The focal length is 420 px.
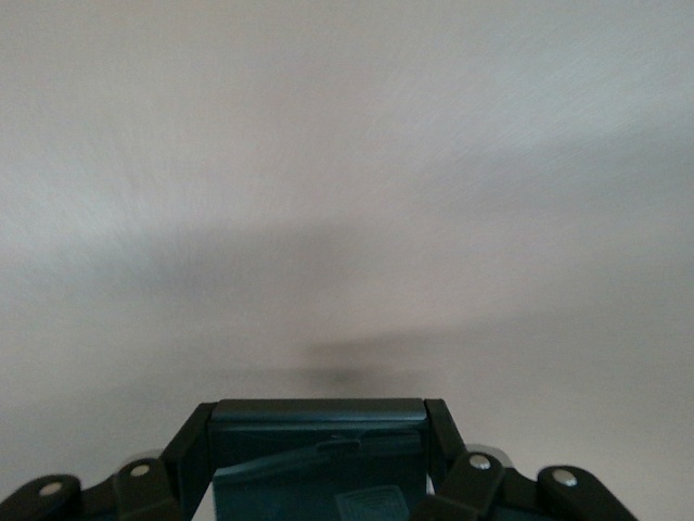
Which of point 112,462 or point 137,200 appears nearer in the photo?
point 137,200

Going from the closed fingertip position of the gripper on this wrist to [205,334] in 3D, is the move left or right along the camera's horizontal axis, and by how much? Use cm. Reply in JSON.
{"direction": "left", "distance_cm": 5.9}

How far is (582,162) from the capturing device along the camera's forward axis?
0.183 metres

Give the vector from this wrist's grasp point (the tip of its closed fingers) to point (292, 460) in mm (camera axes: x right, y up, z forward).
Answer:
(-8, -4, -30)

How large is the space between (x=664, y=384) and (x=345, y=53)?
21.4cm

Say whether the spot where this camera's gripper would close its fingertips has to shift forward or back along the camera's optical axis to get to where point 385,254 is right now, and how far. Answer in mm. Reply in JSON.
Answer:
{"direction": "forward", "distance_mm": 30}

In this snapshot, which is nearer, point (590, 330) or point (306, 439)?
point (306, 439)

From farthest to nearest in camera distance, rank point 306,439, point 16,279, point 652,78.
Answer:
point 16,279
point 652,78
point 306,439

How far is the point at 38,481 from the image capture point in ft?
0.330

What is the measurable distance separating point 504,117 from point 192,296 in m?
0.165

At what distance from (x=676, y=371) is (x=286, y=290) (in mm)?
190

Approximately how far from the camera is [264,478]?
0.439 ft

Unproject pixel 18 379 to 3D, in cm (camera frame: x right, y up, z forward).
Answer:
(-16.9, -6.0, 21.3)

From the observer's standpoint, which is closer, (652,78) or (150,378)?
(652,78)

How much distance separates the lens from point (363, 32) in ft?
0.582

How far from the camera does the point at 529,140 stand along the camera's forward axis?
18.3 cm

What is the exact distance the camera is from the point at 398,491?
13.5 centimetres

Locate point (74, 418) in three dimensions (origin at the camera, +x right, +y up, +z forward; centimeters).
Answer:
(-14.3, -8.1, 21.5)

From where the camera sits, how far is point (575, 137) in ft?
0.596

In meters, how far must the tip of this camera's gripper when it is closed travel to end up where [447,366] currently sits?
0.070

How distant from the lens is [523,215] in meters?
0.188

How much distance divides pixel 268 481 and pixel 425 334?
9.7 cm

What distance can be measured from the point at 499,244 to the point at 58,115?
0.686ft

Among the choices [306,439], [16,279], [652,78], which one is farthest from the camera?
[16,279]

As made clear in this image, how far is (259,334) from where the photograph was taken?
7.99 inches

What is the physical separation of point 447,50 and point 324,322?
0.435ft

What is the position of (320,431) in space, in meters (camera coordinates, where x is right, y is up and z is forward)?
(-0.009, -0.054, 0.133)
